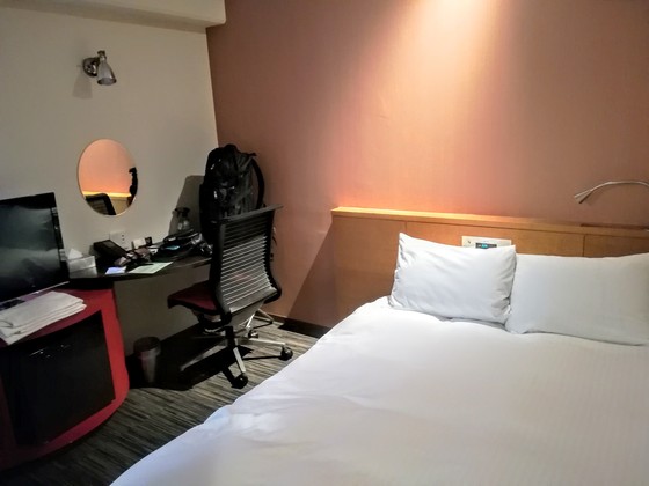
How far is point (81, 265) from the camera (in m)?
2.663
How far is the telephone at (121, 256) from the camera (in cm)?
281.9
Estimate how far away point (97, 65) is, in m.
2.611
